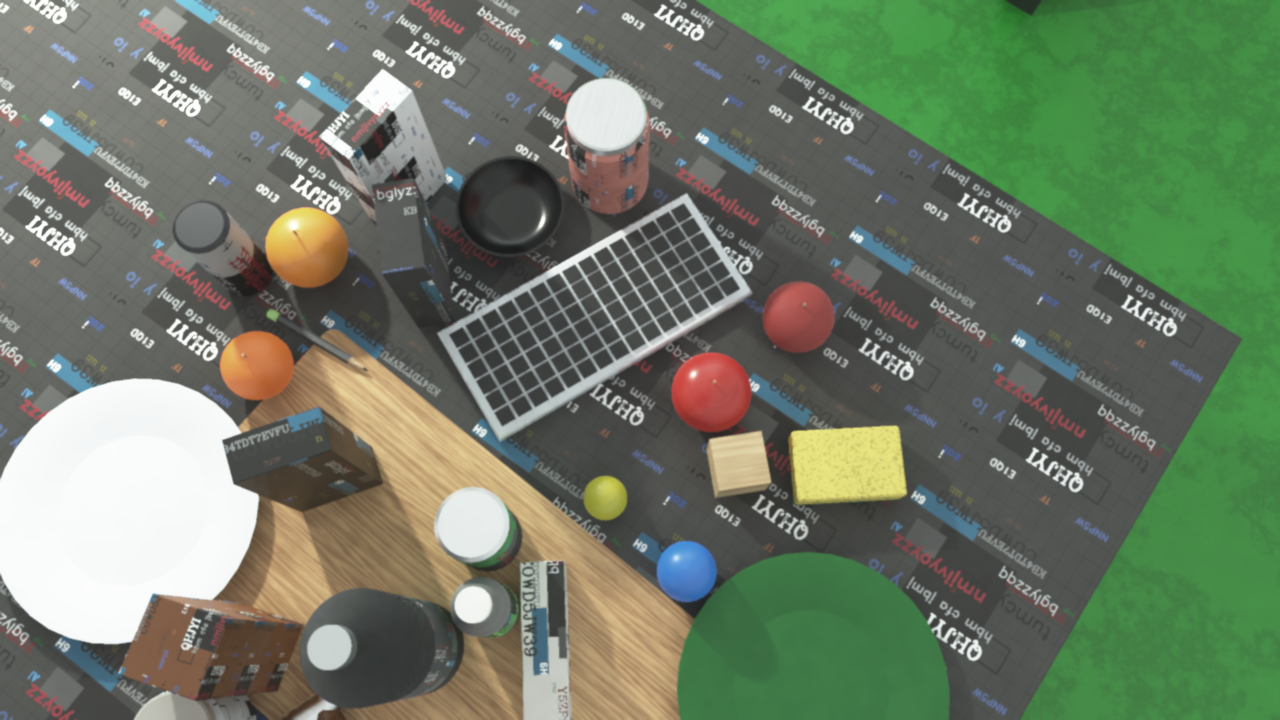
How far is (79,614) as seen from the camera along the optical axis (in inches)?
40.42

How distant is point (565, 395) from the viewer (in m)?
1.084

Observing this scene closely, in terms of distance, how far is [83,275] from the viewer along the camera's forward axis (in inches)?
44.51

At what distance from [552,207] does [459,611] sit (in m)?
0.444

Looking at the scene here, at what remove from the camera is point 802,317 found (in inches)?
41.46

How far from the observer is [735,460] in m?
1.031

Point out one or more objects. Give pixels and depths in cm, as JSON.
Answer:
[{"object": "ball", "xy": [686, 571], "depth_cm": 99.7}, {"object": "can", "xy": [222, 248], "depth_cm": 100.9}]

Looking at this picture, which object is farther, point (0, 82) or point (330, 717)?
point (0, 82)

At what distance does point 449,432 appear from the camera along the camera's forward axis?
1088mm

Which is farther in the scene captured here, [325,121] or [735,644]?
[325,121]

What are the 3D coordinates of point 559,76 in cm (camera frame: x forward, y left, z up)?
(119.3, 8.9, 31.5)

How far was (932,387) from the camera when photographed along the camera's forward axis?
1102 mm

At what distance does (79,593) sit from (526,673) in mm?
443

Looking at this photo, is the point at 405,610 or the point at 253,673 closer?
the point at 405,610

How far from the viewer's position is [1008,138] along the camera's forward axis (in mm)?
2068

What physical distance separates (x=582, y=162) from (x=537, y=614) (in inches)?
17.02

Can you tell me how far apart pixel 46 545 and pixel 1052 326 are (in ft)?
3.395

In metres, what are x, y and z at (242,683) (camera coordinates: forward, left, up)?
(0.921, 0.341, -0.277)
